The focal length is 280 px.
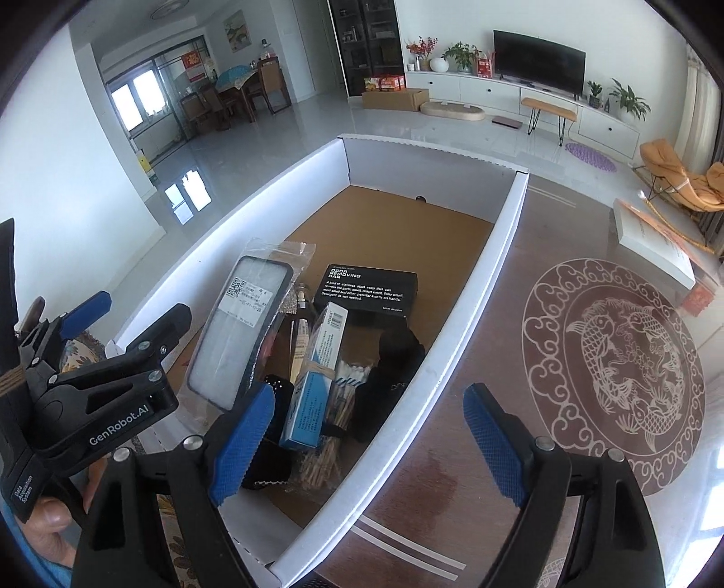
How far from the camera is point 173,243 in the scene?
1.606 metres

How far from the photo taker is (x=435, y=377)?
0.165 meters

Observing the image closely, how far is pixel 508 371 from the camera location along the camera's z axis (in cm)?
25.1

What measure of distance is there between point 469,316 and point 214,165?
3205mm

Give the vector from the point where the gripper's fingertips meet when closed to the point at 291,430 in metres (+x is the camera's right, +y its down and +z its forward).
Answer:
(-0.061, 0.059, 0.072)

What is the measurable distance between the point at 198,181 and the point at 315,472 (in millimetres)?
2957

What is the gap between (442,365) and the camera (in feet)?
0.555

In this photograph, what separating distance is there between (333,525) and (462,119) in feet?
9.094

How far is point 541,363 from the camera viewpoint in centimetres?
24.7

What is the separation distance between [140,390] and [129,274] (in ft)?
7.399

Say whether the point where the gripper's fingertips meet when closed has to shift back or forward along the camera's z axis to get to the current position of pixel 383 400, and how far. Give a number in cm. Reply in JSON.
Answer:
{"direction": "forward", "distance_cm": 10.3}

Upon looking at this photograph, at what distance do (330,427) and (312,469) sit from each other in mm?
43

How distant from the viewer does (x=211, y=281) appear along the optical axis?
0.339 metres

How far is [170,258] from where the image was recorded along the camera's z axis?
150.9 centimetres

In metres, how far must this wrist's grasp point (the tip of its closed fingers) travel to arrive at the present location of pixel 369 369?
0.139

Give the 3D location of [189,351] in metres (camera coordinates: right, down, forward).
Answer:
(-0.247, 0.057, 0.331)

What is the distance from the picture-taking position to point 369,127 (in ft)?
6.925

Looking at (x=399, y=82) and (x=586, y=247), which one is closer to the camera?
(x=586, y=247)

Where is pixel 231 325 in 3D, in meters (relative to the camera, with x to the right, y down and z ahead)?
(-0.140, 0.015, 0.265)

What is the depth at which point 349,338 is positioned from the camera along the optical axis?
30.1 cm

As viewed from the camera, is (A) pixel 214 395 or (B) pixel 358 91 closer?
(A) pixel 214 395

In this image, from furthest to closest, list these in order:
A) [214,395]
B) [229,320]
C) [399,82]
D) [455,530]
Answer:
1. [399,82]
2. [229,320]
3. [214,395]
4. [455,530]

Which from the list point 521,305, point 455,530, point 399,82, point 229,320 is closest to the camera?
point 455,530

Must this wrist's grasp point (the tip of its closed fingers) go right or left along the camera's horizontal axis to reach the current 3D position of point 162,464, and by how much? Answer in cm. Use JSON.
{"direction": "left", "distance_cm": 6.3}

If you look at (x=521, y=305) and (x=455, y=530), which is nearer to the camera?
(x=455, y=530)

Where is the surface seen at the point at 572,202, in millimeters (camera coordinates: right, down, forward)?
(388, -204, 389)

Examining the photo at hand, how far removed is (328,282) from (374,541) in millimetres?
272
